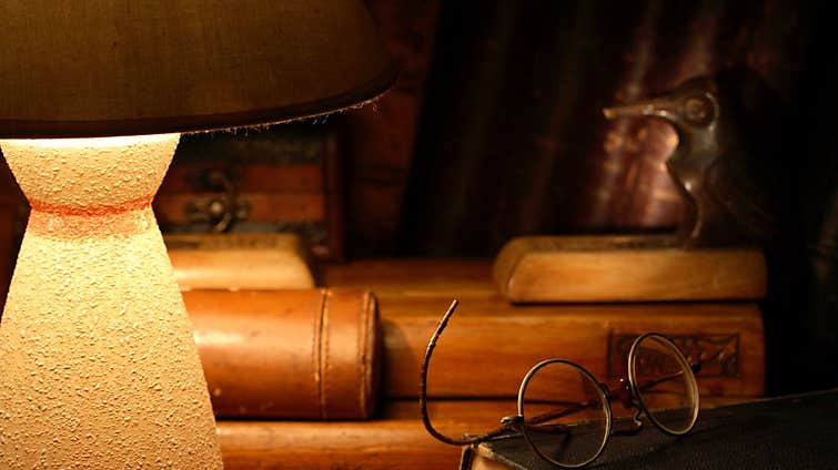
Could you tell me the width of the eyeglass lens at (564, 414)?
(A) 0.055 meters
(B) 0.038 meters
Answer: B
